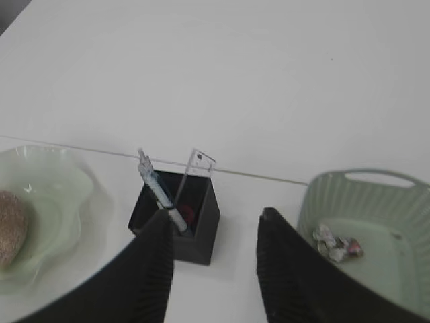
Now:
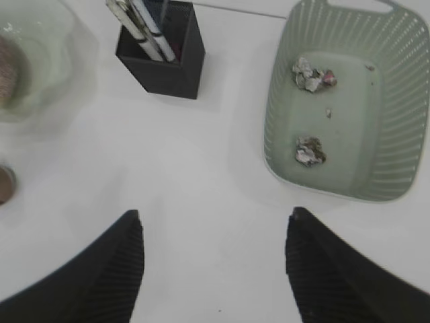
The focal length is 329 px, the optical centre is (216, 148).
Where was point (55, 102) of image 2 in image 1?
[58, 268]
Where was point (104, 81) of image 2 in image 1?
[113, 245]
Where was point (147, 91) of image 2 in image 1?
hidden
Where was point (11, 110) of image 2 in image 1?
[9, 275]
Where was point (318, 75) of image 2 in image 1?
[342, 245]
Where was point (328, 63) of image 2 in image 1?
[351, 231]
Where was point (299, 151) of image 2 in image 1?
out of view
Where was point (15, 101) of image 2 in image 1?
[16, 266]
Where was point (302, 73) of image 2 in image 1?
[324, 242]
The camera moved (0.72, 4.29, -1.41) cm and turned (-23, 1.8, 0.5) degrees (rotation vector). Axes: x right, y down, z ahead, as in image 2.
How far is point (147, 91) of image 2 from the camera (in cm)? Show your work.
In image 1: hidden, so can't triangulate
Estimated depth ≈ 45.4 cm
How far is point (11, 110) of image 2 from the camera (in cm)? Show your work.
In image 1: (9, 275)
Lens distortion: small
With the camera's turn undone = (9, 275) rotated by (23, -1.8, -0.5) degrees = (10, 140)
Shift in y = 140 - 110 = 30 px
Pixels from centre = 140 - 148 = -8 px
Depth = (focal length × move down - pixels from centre × move ahead) / shift = (329 × 4.29 - (-8) × (-1.41)) / 30 = (1411.41 - 11.28) / 30 = 1400.13 / 30 = 46.7 cm
